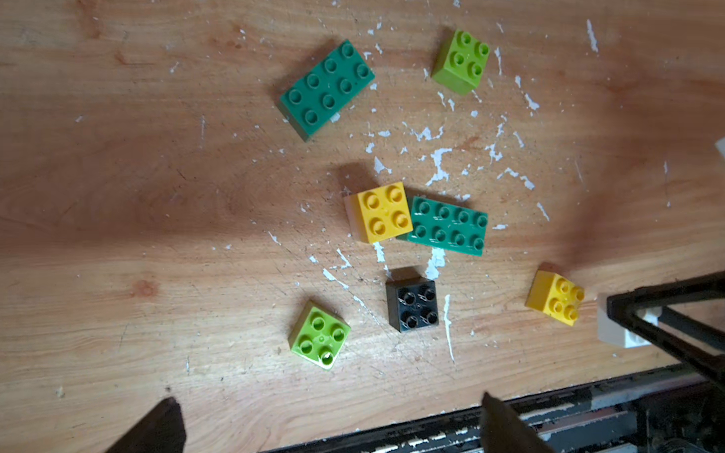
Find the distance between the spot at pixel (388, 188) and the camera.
221 mm.
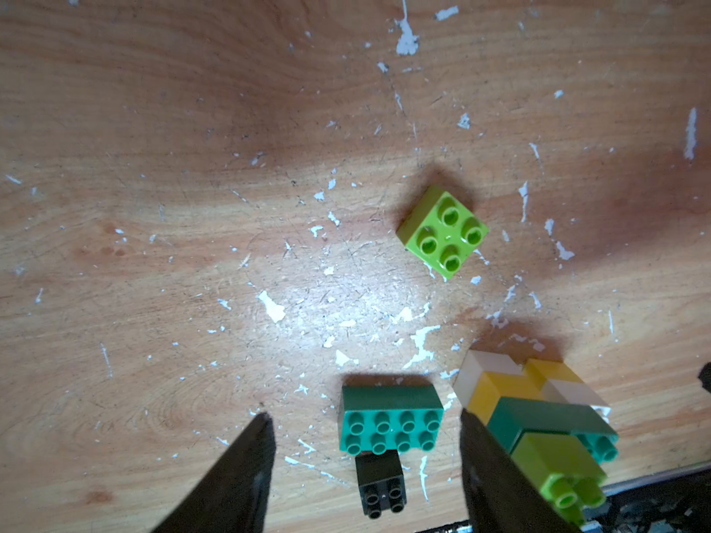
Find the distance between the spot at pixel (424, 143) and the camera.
147 mm.
